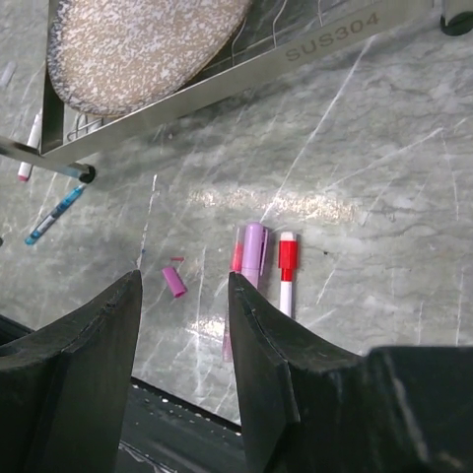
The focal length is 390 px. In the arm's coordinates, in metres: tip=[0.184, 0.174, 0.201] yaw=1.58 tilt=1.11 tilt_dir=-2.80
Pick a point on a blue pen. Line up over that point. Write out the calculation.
Blue pen: pixel (76, 192)
Spot straight below the gripper: (324, 284)
Offset right in the picture ≈ -0.289 m
Offset up in the picture ≈ 0.112 m
Picture right, in the arm's axes = (cos(yaw), sin(yaw)) = (cos(1.58), sin(1.58)) = (-0.009, 1.000)
Picture up, in the arm's axes = (-sin(yaw), cos(yaw)) = (-1.000, -0.009)
Move = offset right · picture right + offset up · picture up = -0.289 · (-0.009, 1.000) + 0.112 · (-1.000, -0.009) = (-0.109, -0.290) m
New position = tip + move = (0.184, 0.174) + (-0.109, -0.290) = (0.075, -0.116) m
Distance to move = √((-0.109)² + (-0.290)²) = 0.310 m
Lined up to begin with (within 0.02 m)? 0.310 ≥ 0.02, so no
